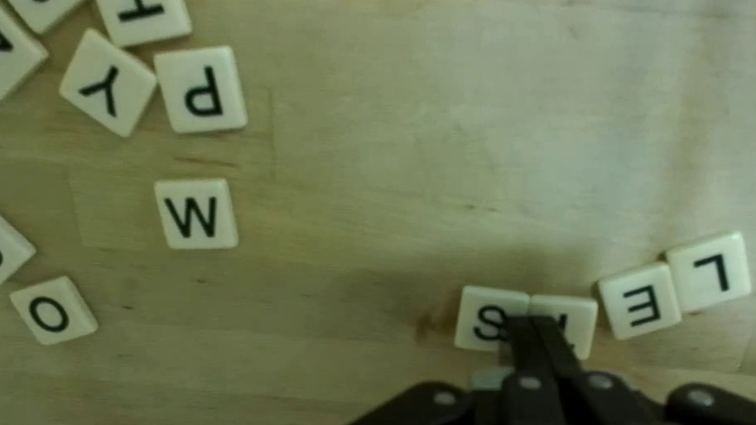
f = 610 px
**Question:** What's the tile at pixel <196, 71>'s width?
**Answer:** 19mm.

